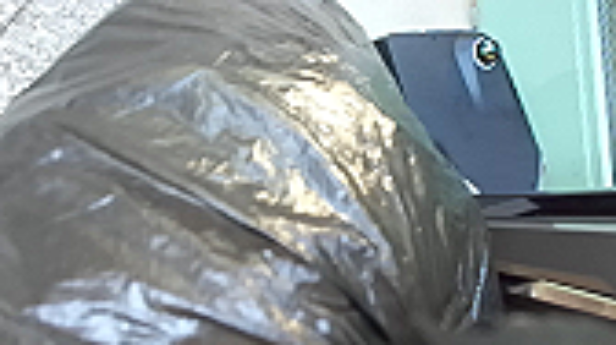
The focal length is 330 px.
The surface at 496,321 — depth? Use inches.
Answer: It's 6.2 inches away.
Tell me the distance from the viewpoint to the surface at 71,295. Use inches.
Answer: The surface at 71,295 sits about 3.2 inches away.
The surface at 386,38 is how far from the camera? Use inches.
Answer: Estimated at 20.7 inches.
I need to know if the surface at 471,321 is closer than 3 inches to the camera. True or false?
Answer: false
